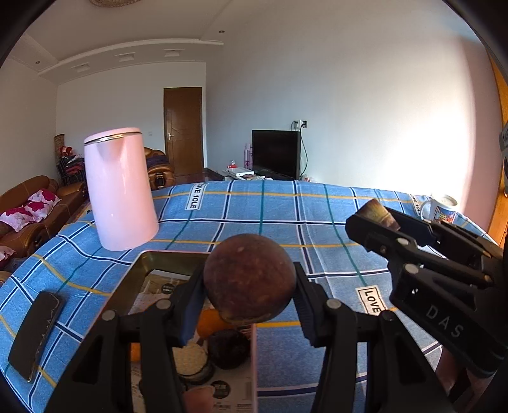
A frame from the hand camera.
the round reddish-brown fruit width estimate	4.4 cm
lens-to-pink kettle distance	25.2 cm
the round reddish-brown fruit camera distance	8.2 cm
